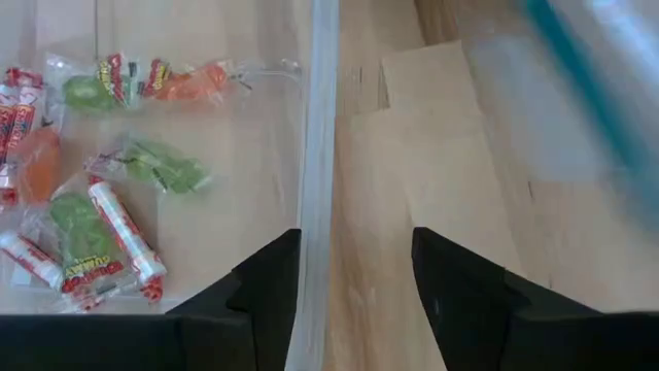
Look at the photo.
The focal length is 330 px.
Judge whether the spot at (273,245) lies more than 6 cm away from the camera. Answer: Yep
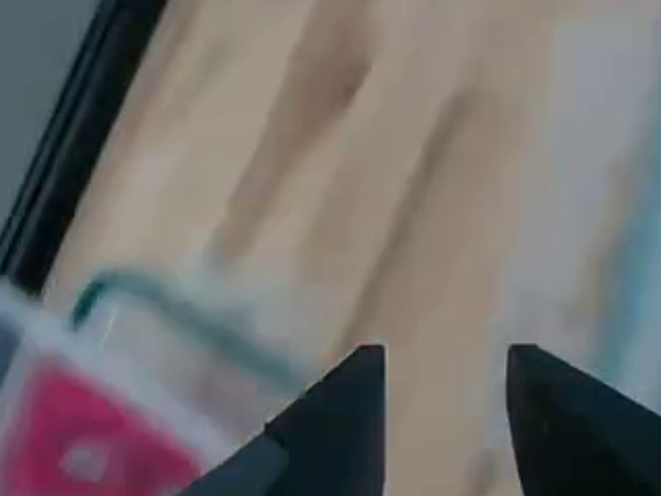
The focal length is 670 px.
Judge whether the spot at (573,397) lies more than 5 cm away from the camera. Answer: Yep
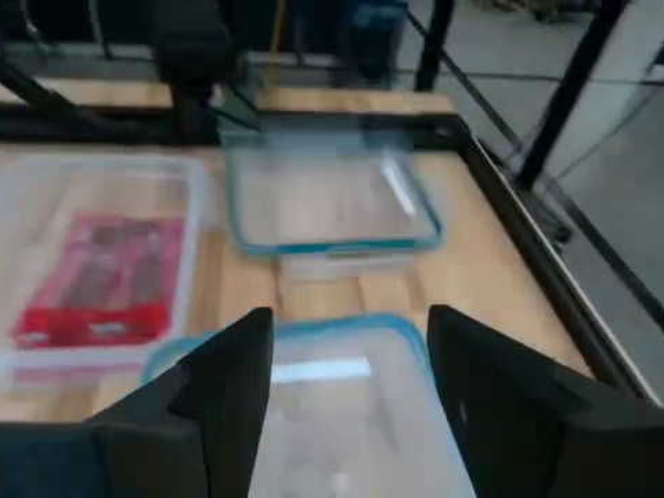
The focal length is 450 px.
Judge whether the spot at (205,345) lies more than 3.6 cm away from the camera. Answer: Yep
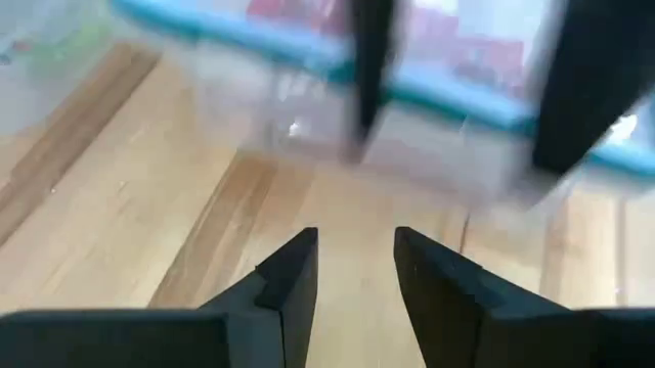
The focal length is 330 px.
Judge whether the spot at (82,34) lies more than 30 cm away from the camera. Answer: Nope
